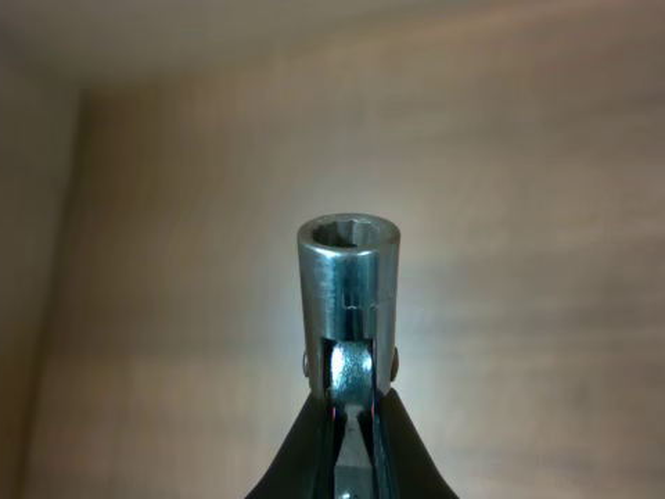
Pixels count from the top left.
Seen from the camera, of pixel x=577, y=268 and pixel x=355, y=290 the further one is pixel x=577, y=268.
The photo places pixel x=345, y=307 at a depth of 8 centimeters.
The estimated depth of pixel x=211, y=69 from the camera is 44 centimeters.
From the viewpoint of this photo, pixel x=288, y=111 is 39 centimeters away.
Taking depth into account, pixel x=559, y=247 and pixel x=288, y=111 are 25 centimeters apart.
The camera sees pixel x=559, y=247 at a depth of 29 centimeters.
Pixel x=577, y=268 lies at a distance from pixel x=345, y=307 of about 26 centimeters.
